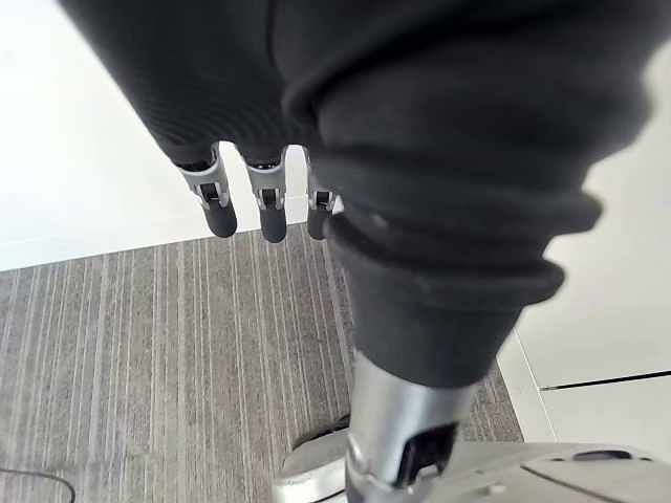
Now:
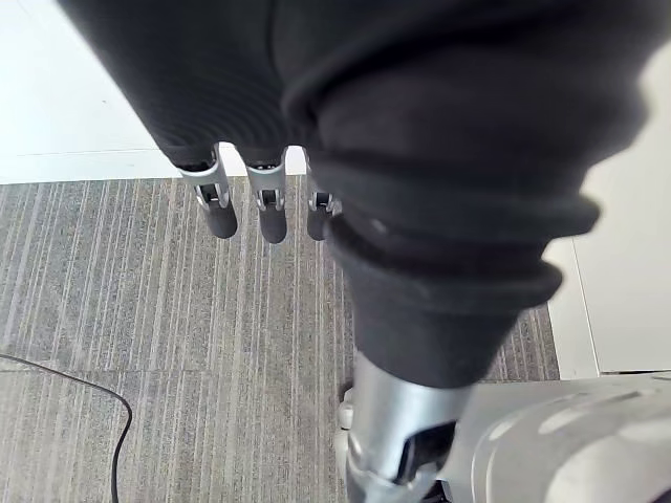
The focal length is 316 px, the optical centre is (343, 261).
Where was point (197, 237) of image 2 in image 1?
[132, 310]
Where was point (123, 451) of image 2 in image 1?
out of view
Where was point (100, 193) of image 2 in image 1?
[30, 279]
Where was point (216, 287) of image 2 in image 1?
[155, 359]
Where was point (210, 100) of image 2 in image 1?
on the gripper
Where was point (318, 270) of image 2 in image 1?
[260, 325]
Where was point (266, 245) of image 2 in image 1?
[205, 307]
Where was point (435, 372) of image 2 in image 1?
on the gripper
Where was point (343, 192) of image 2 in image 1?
on the gripper
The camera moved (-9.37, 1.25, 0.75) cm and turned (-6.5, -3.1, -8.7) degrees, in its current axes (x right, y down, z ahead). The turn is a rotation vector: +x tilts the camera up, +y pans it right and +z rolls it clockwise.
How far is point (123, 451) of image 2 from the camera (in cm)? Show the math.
In image 1: out of view, so can't triangulate
Depth ~ 58.3 cm
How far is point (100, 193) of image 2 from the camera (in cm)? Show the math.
In image 1: (30, 279)
Lens distortion: small
Without the rotation = (30, 279) rotated by (6.5, 3.1, 8.7) degrees = (63, 199)
Parallax in x = 63 - 100 = -37 px
Pixels from centre = 63 - 343 = -280 px
Depth = (focal length * move right - pixels from centre * move ahead) / parallax = (316 * (-9.37) - (-280) * 0.75) / (-37) = (-2960.92 - (-210)) / (-37) = -2750.92 / (-37) = 74.3 cm
